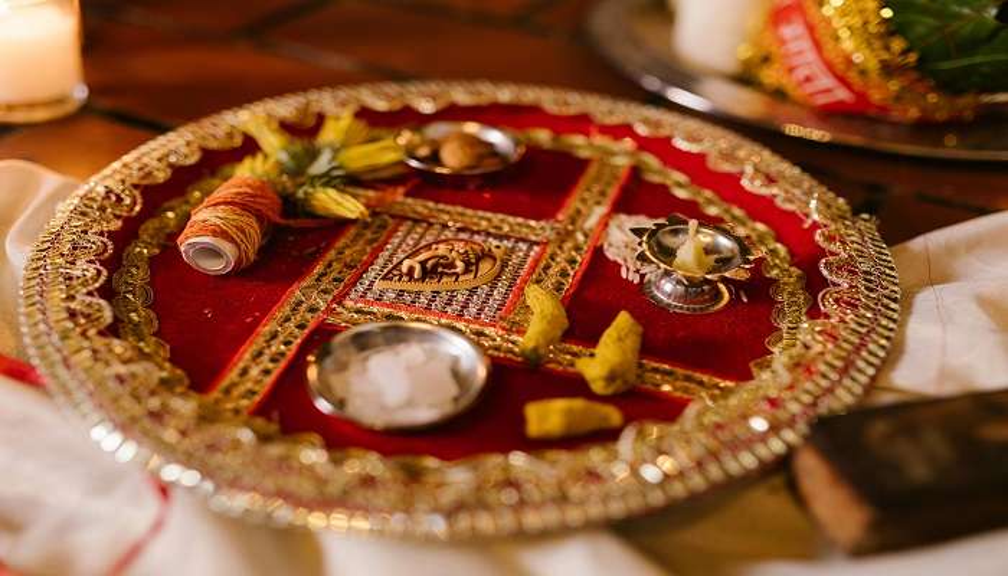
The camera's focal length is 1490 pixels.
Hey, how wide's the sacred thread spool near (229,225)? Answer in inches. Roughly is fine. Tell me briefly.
Somewhere near 1 inch.
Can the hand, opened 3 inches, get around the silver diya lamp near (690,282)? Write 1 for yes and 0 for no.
1
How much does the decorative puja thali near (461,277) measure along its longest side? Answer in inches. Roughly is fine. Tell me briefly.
Around 12 inches, longest side.
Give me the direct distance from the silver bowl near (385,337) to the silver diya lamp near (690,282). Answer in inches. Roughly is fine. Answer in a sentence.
I get 4 inches.
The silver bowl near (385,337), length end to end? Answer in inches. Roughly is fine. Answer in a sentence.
It's about 2 inches long.
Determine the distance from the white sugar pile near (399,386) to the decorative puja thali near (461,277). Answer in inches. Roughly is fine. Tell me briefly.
About 3 inches, straight-line.
